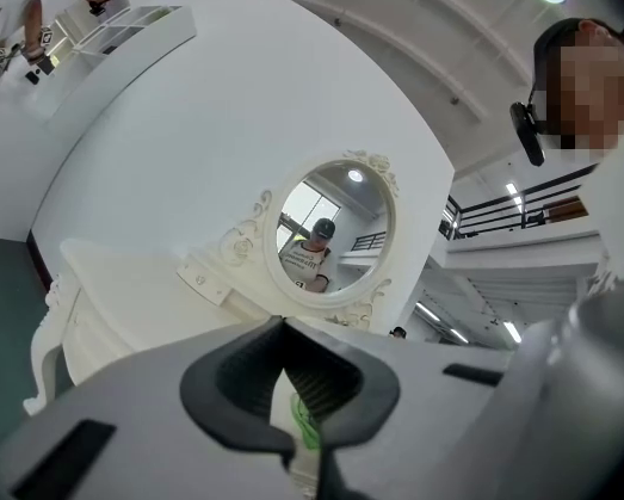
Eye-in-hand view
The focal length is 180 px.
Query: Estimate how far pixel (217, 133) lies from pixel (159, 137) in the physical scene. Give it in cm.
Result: 31.0cm
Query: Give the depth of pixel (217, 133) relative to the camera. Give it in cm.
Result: 58.0cm
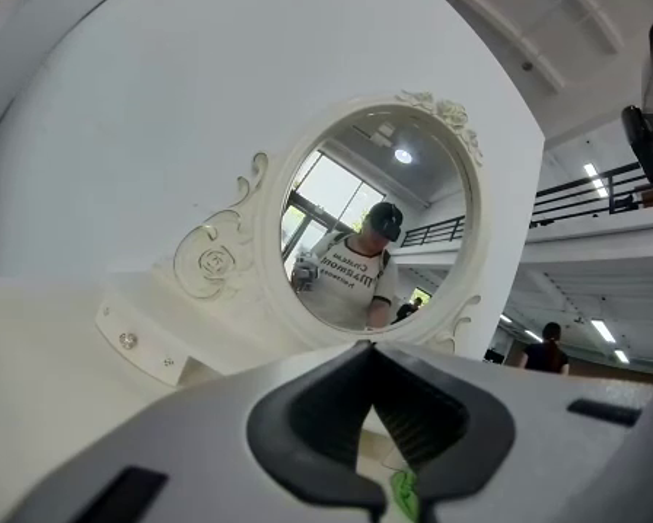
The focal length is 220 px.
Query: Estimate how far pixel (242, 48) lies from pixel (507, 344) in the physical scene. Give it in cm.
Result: 747.4cm
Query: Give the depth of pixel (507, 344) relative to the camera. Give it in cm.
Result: 478.9cm
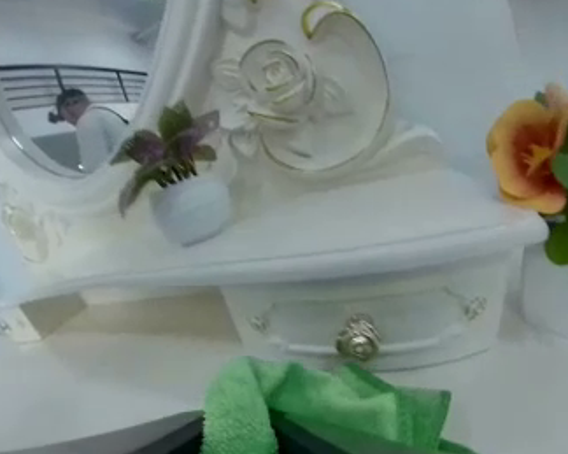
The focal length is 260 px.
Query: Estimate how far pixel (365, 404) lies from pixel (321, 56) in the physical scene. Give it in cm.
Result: 23.5cm
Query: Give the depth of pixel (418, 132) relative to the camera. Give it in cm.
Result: 20.9cm
